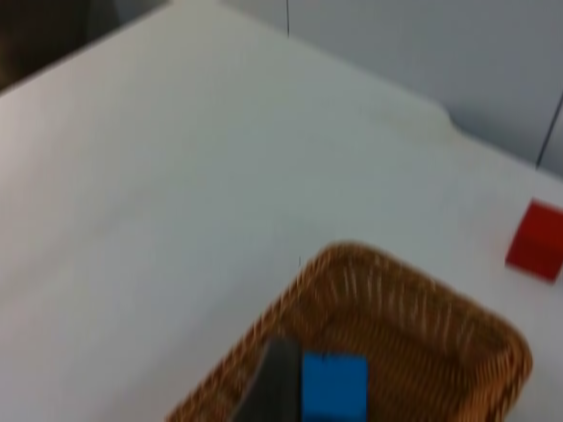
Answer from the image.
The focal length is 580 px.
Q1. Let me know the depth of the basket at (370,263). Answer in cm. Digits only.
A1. 52.0

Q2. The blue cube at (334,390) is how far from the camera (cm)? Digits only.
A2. 43.7

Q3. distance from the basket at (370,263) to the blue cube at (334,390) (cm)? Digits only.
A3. 12.7

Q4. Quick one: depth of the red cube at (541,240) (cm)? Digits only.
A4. 55.0

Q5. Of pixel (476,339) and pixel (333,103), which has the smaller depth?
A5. pixel (476,339)

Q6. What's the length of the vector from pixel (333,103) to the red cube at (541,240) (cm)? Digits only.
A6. 33.4

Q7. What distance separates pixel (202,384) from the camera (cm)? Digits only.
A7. 45.0

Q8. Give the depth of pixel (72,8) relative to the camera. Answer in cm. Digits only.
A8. 130.8

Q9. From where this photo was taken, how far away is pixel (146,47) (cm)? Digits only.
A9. 88.9

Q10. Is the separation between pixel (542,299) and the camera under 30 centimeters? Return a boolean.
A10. False

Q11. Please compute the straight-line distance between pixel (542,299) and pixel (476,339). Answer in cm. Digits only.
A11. 11.9

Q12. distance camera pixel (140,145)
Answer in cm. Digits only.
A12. 73.8

